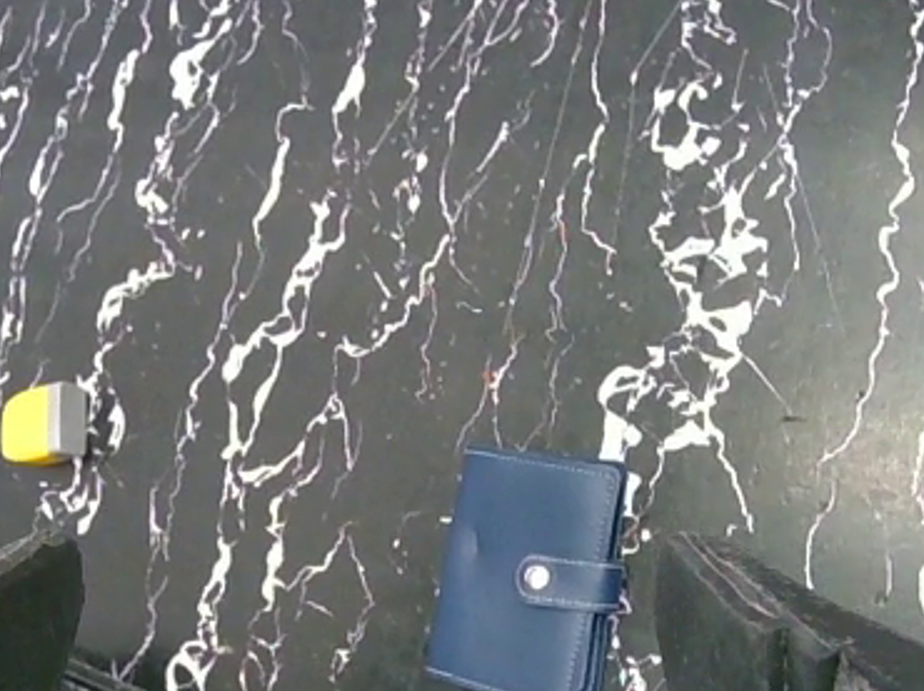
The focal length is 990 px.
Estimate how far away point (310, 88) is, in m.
0.544
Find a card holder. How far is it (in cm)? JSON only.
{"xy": [530, 579], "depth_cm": 41.4}
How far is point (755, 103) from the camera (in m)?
0.424
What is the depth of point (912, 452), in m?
0.373
